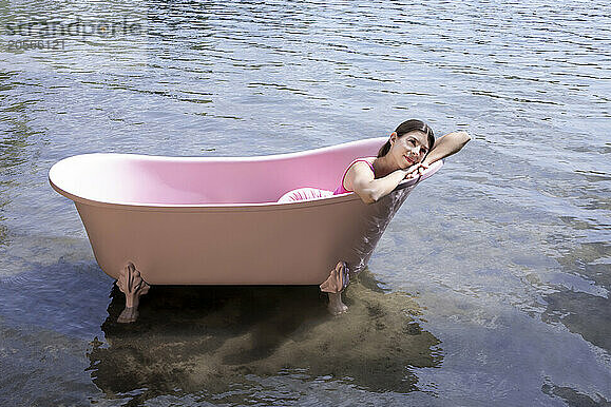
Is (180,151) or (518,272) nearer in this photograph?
(518,272)

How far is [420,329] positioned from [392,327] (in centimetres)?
12

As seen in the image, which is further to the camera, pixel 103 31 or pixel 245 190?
pixel 103 31

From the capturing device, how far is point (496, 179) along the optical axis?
4.83 metres

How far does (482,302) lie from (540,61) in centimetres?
601

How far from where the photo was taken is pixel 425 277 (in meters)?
3.51

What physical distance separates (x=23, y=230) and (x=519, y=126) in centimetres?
399

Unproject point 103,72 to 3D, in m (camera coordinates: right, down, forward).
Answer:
(-2.24, -1.46, 7.97)

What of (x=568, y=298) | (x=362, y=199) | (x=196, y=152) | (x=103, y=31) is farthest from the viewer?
(x=103, y=31)

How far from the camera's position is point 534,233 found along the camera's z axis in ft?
13.1

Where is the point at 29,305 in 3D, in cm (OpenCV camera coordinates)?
(-123, 45, 318)

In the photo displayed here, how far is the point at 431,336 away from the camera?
117 inches

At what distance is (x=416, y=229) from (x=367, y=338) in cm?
128

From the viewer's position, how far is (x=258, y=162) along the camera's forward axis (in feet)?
11.8

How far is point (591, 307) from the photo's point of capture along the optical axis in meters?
3.21

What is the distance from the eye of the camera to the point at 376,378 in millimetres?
2682

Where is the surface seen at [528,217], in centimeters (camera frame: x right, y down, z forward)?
(131, 8, 421)

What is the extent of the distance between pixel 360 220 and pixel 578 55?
6945 millimetres

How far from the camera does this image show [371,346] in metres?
2.88

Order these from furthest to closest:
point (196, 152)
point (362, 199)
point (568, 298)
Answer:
point (196, 152) > point (568, 298) > point (362, 199)

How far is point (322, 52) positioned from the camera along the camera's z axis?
909 centimetres

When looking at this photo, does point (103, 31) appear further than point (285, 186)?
Yes

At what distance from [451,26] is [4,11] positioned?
311 inches
